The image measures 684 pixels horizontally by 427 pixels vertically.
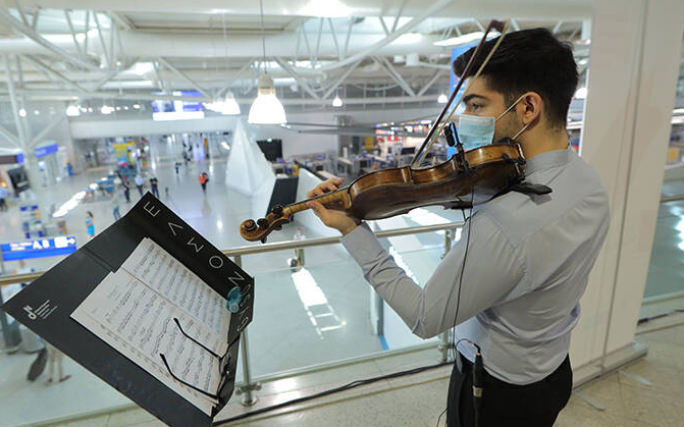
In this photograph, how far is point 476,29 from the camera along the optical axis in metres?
9.89

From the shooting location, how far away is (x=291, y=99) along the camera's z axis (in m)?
23.3

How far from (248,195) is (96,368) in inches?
646

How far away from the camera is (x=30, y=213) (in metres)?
13.0

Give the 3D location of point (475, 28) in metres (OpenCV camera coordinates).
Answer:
(3.30, -4.60, 9.80)

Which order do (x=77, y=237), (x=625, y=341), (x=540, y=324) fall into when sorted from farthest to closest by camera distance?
(x=77, y=237)
(x=625, y=341)
(x=540, y=324)

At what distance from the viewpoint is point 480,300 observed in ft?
2.81

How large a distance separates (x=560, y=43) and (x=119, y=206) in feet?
58.4

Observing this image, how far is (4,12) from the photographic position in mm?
3625

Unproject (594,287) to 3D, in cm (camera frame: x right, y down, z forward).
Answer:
(142, 42, 223)

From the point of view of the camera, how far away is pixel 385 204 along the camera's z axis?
1.06m

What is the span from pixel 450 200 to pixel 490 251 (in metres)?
0.25

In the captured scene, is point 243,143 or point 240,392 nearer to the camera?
point 240,392

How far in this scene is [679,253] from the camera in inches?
139

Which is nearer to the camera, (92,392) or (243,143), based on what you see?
(92,392)

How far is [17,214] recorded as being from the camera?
14.7m

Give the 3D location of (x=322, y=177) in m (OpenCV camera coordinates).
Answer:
(-0.53, -0.97, 10.55)

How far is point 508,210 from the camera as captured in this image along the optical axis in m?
0.85

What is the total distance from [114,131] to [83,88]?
35.5 ft

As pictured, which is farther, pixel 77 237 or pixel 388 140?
pixel 388 140

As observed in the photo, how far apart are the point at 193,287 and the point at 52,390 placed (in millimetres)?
1615

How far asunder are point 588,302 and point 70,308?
2.44 meters

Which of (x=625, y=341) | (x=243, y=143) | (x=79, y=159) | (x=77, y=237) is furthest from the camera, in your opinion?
(x=79, y=159)
